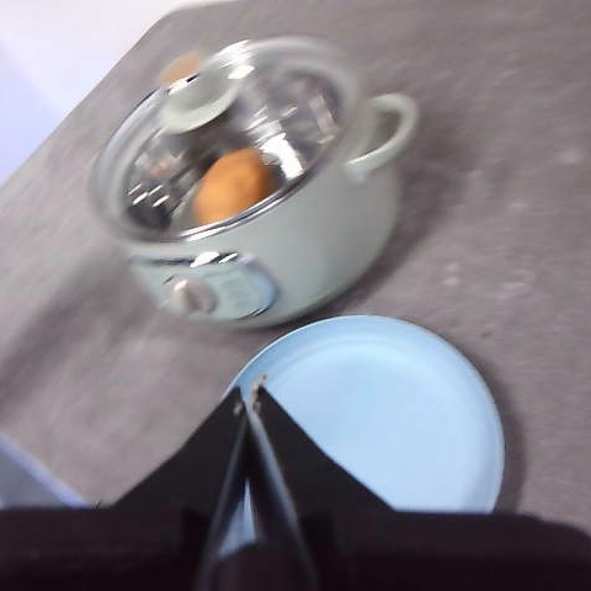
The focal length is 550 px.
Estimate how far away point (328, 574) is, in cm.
6.3
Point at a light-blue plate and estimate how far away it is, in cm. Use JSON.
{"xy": [382, 393], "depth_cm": 40.2}
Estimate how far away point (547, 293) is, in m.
0.400
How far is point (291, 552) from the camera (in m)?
0.076
